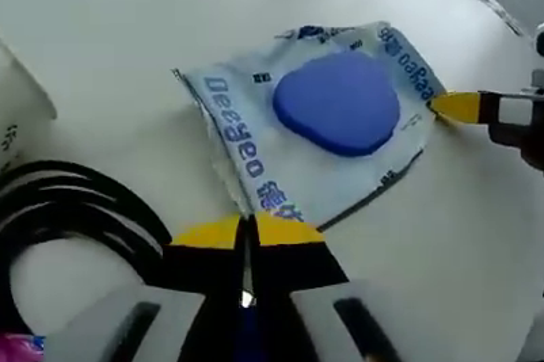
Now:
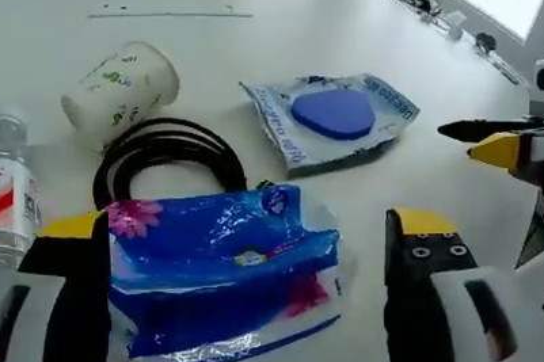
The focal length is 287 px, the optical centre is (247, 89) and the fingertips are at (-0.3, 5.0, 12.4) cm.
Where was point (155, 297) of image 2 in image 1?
out of view
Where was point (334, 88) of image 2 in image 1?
[336, 51]
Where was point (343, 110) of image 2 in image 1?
[356, 96]
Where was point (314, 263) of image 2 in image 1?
out of view
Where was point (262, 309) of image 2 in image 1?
out of view
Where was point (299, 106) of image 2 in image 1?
[284, 95]
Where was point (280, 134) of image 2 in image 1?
[253, 177]
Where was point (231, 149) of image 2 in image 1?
[144, 205]
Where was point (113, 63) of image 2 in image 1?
out of view
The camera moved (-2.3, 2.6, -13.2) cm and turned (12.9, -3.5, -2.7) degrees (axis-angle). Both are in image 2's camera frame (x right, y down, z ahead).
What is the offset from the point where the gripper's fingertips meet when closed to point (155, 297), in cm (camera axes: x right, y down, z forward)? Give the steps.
In image 1: out of view, so can't triangulate
Depth by eye ≈ 10.7 cm
Right of the camera ≈ -4.5 cm
Down from the camera ≈ 10.2 cm
Offset = (right, down, depth) − fingertips = (-4.5, 10.2, 10.7) − (-0.3, 5.0, 12.4) = (-4.2, 5.2, -1.7) cm
Is that point where the fingertips would close? no
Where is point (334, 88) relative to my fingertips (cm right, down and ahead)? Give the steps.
In image 1: (336, 51)
Lens distortion: small
Corrected for the turn = (336, 51) rotated by (-12.9, 3.5, 2.7) degrees = (356, 121)
Disparity in y = 121 − 88 = 33 px
Pixels from centre = 121 − 89 = 32 px
Depth = (focal length × move down − pixels from centre × move ahead) / disparity = (287 × 2.6 − 32 × (-13.2)) / 33 = (746.2 − (-422.4)) / 33 = 1168.6 / 33 = 35.4 cm
Right of the camera ≈ 11.1 cm
Down from the camera ≈ 0.0 cm
Offset = (right, down, depth) − fingertips = (11.1, 0.0, 35.4) − (-0.3, 5.0, 12.4) = (11.4, -5.0, 23.0) cm
Is that point where the fingertips would close? no
